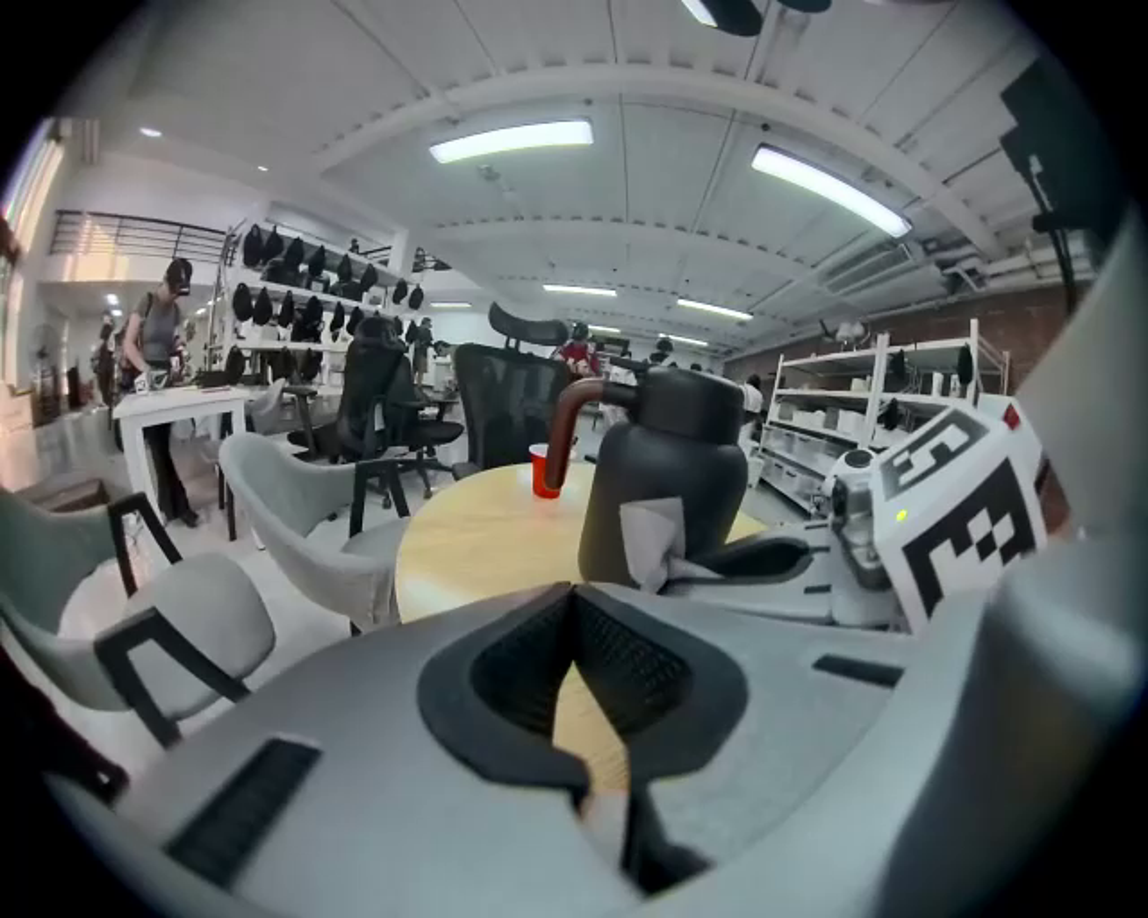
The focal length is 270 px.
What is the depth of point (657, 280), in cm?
401.1
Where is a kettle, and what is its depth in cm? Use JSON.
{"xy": [675, 447], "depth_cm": 18.4}
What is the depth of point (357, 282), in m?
1.959
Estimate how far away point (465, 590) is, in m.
0.229
